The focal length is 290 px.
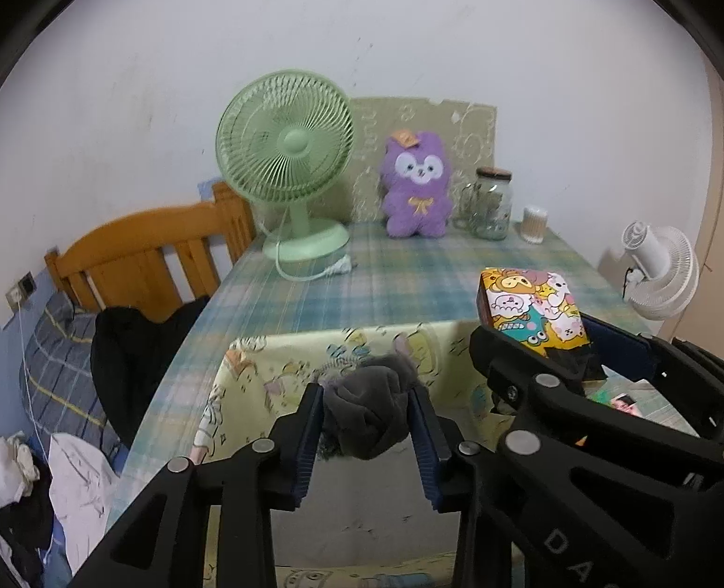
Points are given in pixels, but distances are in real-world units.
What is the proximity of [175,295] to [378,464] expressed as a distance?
78.9 centimetres

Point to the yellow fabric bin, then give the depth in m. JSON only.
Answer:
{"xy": [276, 370], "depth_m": 0.197}

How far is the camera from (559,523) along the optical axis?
0.026 m

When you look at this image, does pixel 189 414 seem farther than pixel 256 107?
No

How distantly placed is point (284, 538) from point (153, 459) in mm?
158

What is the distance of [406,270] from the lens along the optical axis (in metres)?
0.448

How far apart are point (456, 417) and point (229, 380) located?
17.8 cm

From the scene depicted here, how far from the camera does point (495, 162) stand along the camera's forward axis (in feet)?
1.825

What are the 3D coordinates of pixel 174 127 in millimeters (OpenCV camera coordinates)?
(-433, -399, 485)

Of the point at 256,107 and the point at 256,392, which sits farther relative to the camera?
the point at 256,107

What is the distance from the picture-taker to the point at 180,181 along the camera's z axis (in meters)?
0.559

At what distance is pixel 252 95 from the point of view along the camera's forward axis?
1.007 feet

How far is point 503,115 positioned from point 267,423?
0.696 m

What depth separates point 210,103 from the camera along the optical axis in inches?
18.43

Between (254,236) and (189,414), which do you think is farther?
(254,236)

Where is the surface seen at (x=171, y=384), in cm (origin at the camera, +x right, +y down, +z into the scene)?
(-22.5, 10.1, 27.4)

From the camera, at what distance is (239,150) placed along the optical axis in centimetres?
34.4

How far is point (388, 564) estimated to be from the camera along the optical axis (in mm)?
126
